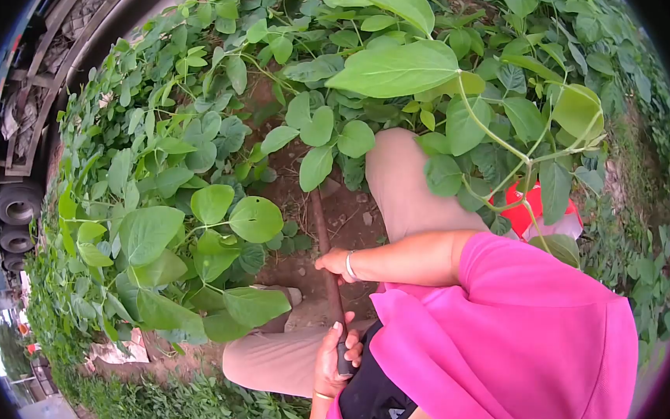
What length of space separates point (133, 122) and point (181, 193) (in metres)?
0.317

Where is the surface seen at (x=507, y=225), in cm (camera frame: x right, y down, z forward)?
(38.5, 3.3, 43.4)

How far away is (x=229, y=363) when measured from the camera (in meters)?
0.383

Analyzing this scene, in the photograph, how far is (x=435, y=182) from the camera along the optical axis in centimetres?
33.2

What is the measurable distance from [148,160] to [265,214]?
0.309m

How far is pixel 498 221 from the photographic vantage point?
16.89 inches

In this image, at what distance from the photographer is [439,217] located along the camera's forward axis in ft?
1.201

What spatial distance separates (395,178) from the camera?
0.390 metres

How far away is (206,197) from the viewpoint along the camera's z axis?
0.294m

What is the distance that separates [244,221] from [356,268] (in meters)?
0.210

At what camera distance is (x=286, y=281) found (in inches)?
32.87

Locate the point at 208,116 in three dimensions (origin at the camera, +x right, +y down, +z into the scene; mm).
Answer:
(-272, -204, 443)

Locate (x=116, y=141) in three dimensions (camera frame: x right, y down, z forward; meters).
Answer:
(-1.049, -0.341, 0.758)

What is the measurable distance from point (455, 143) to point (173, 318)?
426 mm

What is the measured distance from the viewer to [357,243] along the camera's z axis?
779mm

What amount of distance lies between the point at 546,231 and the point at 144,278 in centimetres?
109.2

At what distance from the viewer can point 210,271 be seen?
295mm

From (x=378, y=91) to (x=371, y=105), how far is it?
0.854 feet
